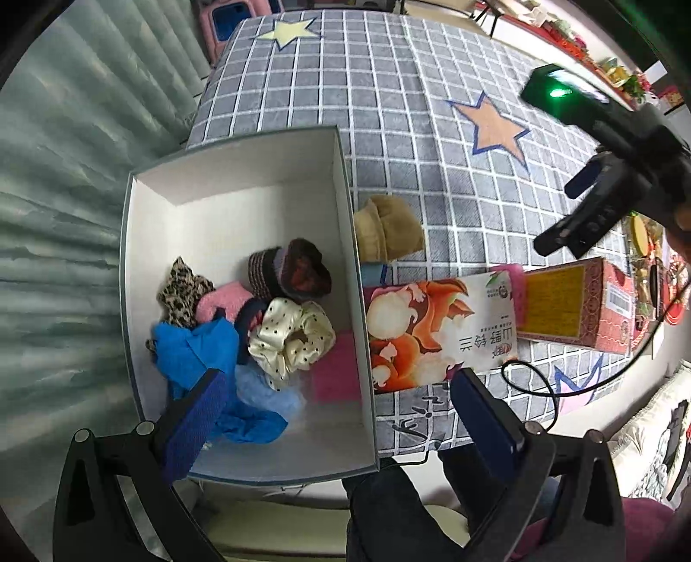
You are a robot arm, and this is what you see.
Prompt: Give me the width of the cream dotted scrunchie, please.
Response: 75 millimetres

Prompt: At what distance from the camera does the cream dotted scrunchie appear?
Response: 235 millimetres

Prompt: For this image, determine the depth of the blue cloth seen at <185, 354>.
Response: 185 millimetres

